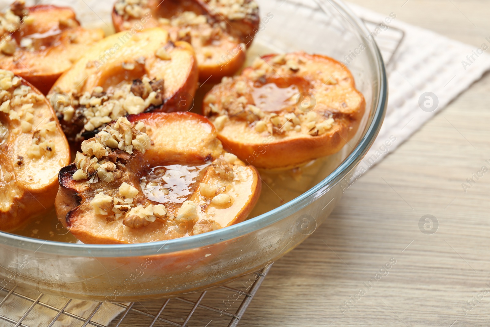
The longest visible dimension of the baked quince half at (x=154, y=181) is 3 in.
